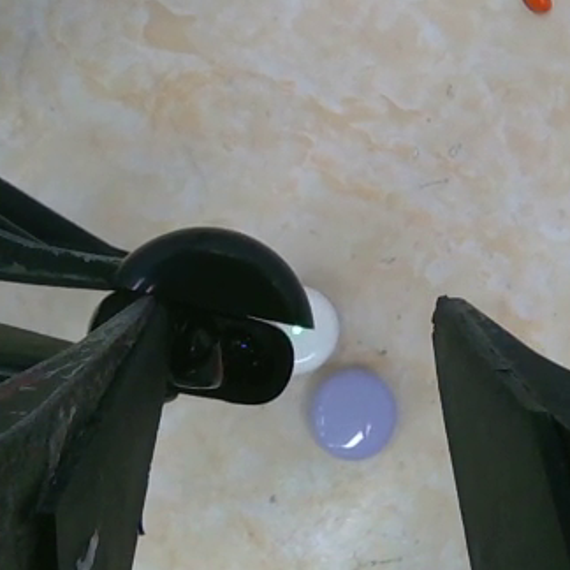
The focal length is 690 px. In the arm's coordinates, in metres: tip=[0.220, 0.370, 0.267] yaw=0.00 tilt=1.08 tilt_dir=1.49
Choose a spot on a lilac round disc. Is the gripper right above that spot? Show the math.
Lilac round disc: at (354, 405)
Spot straight below the gripper: (304, 308)
Gap right in the picture ≈ 0.061 m
Gap up in the picture ≈ -0.038 m
Picture right, in the arm's axes = (cos(yaw), sin(yaw)) = (cos(0.00), sin(0.00)) = (1.000, 0.000)
Picture up, in the arm's axes = (-sin(yaw), cos(yaw)) = (0.000, 1.000)
Move = gap right × picture right + gap up × picture up = 0.061 × (1.000, 0.000) + (-0.038) × (0.000, 1.000) = (0.061, -0.038) m
Goal = tip + move = (0.220, 0.370) + (0.061, -0.038) = (0.281, 0.332) m
Length of the move = √(0.061² + (-0.038)²) = 0.072 m
Lined up (within 0.02 m)? 0.072 ≥ 0.02, so no
